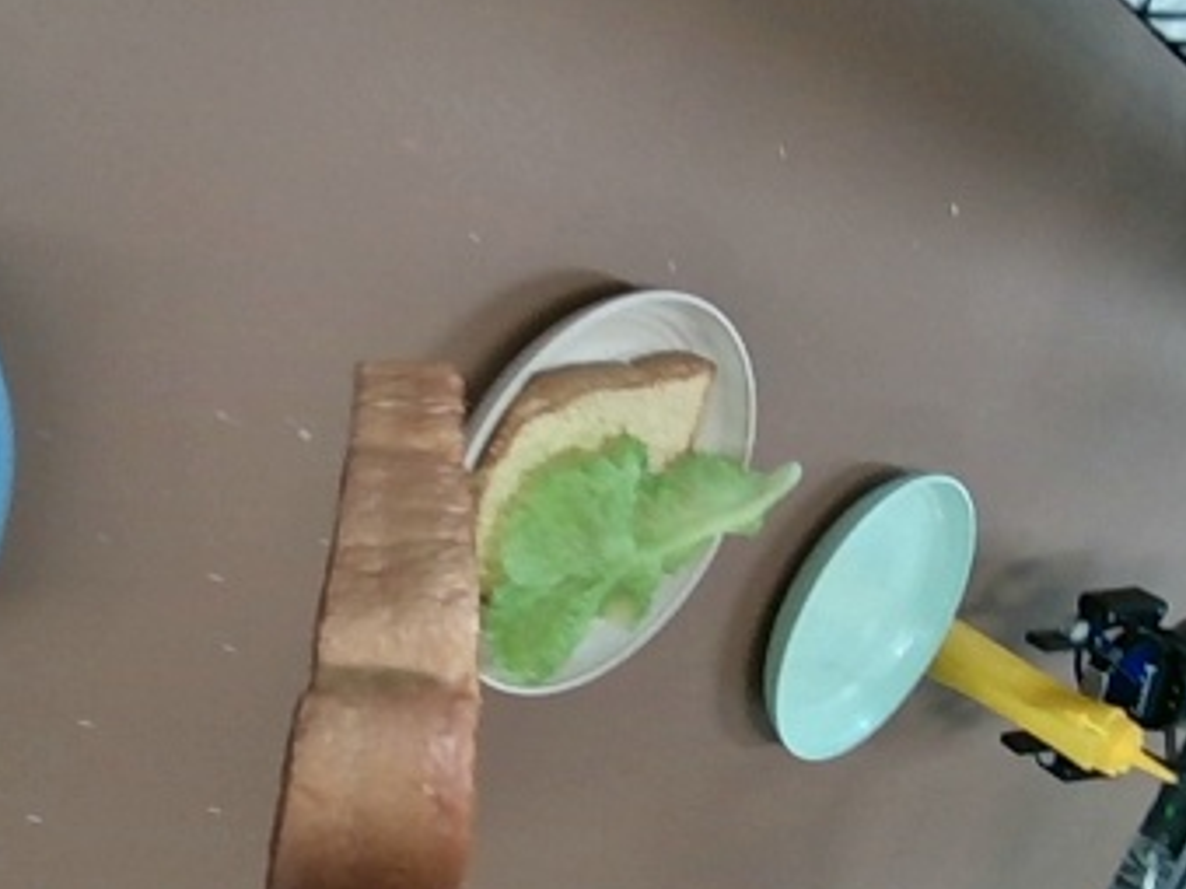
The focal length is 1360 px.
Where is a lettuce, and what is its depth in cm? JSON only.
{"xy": [596, 530], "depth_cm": 58.8}
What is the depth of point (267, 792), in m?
0.58
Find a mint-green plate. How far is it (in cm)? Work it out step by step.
Location: (869, 610)
Edge pixels: (795, 754), (936, 472)
Span in the image = sqrt((936 - 795)^2 + (754 - 472)^2) = 315 px
Physical span: about 19.7 cm
Depth = focal length * physical span / span in the image = 1360 * 19.7 / 315 = 85.1 cm
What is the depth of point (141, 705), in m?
0.52
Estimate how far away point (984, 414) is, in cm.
89.3
